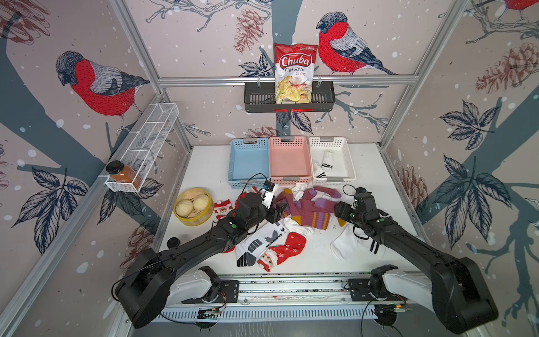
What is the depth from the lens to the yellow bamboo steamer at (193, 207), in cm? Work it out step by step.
Opposite edges: (179, 221), (207, 193)
True size ≈ 16.9 cm
Size in the image = √((207 - 179)² + (221 - 193)²) = 40 px
Focal length ≈ 200 px
Depth = focal length · true size / size in the image = 200 · 16.9 / 40 = 84.5 cm
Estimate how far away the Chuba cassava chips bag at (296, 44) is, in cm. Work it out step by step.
Opposite edges: (274, 43), (318, 45)
True size ≈ 18.7 cm
Size in the image = √((318 - 274)² + (45 - 43)²) = 44 px
Depth = focal length · true size / size in the image = 200 · 18.7 / 44 = 85.0 cm
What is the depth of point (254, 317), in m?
0.703
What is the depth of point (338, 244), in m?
0.852
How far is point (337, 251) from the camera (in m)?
0.825
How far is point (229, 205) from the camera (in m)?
0.968
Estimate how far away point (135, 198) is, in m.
0.823
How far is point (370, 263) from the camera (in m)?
0.829
